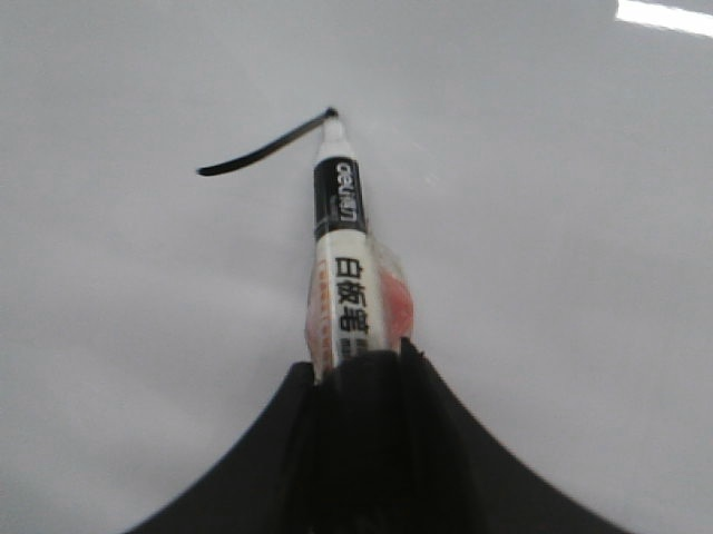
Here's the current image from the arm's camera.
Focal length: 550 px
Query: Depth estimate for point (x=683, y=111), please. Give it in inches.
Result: 7.4 inches
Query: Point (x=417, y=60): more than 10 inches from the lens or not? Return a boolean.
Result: False
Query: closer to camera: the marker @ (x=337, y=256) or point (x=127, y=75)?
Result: The marker @ (x=337, y=256)
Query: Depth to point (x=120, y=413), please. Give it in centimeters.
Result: 26.6 centimeters
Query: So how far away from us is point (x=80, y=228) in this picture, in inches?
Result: 9.1 inches
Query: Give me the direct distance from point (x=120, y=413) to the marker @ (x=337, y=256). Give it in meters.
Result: 0.160 meters
